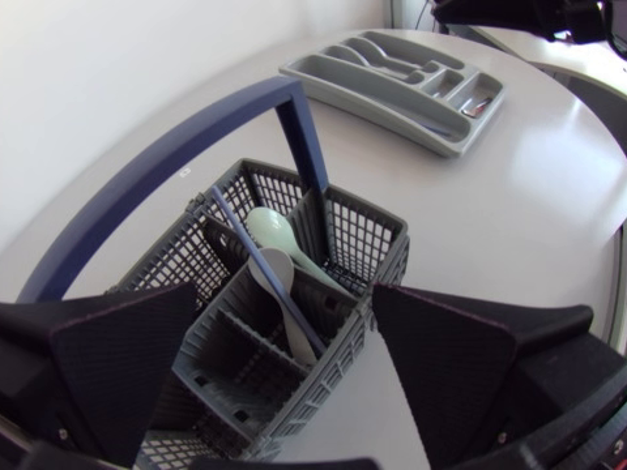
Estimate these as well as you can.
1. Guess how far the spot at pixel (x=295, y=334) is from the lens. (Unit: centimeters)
20 cm
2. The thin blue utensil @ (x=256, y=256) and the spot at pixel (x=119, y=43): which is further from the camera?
the spot at pixel (x=119, y=43)
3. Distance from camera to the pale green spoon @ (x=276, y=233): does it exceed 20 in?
no
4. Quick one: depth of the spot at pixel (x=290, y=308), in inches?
8 in
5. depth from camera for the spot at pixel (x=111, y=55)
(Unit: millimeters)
420 mm
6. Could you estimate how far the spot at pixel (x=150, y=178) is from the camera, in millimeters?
92 mm
